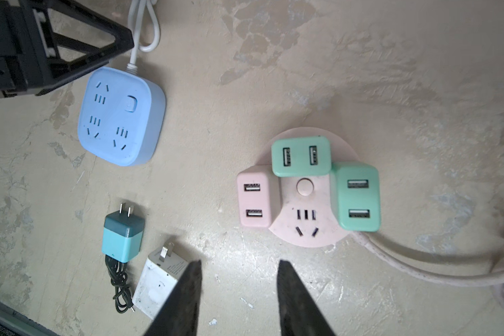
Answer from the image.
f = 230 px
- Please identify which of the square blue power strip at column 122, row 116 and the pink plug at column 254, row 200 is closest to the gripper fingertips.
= pink plug
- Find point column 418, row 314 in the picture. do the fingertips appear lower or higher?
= higher
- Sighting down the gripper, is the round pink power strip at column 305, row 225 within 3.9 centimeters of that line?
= no
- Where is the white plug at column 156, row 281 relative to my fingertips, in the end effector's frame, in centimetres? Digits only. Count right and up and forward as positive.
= -9.2, -14.5, 10.0
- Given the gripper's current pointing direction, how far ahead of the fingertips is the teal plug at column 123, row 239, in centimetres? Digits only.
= 13.2
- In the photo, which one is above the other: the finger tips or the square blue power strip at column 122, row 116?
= the square blue power strip at column 122, row 116
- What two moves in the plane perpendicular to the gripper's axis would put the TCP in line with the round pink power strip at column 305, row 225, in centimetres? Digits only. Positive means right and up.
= 5.8, -6.1
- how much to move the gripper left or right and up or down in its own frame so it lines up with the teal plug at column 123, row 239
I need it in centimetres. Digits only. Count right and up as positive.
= -13.8, -12.0
